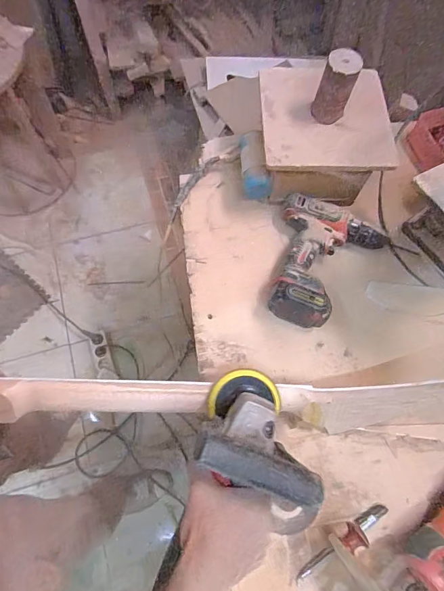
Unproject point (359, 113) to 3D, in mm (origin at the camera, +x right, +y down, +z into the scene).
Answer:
(212, -282, 587)

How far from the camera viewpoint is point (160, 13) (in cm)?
140.1

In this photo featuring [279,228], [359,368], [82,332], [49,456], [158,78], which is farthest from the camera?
[158,78]

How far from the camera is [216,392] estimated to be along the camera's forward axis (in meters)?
0.51

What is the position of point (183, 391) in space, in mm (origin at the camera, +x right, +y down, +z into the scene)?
(-53, 130, 516)

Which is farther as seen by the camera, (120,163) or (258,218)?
(120,163)

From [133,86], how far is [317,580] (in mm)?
1708

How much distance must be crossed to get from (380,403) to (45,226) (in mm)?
1362

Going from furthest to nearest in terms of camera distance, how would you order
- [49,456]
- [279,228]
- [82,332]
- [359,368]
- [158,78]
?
1. [158,78]
2. [82,332]
3. [49,456]
4. [279,228]
5. [359,368]

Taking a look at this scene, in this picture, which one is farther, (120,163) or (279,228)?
(120,163)

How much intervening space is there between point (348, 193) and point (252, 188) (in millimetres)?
167

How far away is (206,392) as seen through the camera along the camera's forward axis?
51.3 cm

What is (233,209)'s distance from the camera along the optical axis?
67.6 centimetres

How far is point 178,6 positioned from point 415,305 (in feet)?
4.49

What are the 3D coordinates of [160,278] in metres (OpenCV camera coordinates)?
(-0.225, -0.063, 1.377)

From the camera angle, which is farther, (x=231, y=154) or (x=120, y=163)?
(x=120, y=163)

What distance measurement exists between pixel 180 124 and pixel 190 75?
7.31 inches

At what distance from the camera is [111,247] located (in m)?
1.43

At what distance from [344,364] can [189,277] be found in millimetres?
280

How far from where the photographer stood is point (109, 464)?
3.767 feet

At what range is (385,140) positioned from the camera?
0.57m

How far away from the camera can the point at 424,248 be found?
655 mm

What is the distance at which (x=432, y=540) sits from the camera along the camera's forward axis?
449 mm
